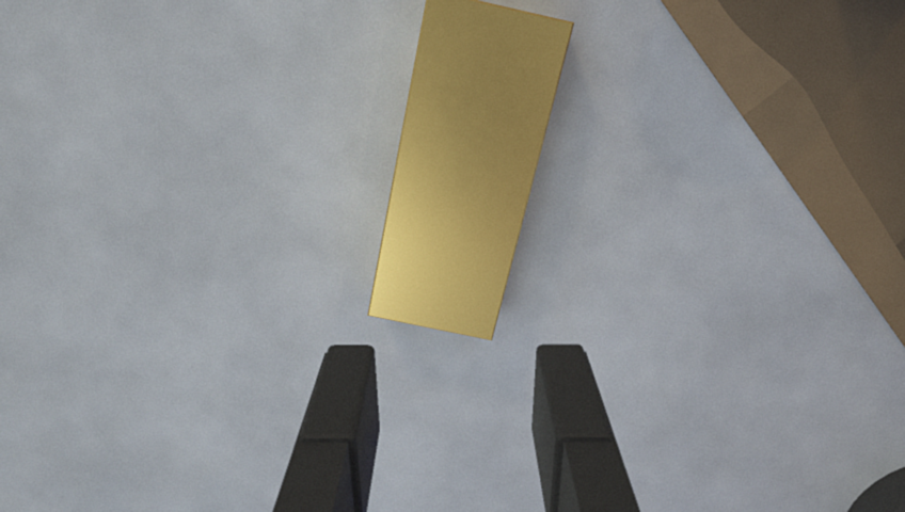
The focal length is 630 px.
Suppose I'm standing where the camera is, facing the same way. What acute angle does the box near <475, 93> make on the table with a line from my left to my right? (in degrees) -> 78
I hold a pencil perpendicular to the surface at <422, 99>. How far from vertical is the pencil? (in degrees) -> 0
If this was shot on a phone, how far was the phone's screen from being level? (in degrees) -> 19
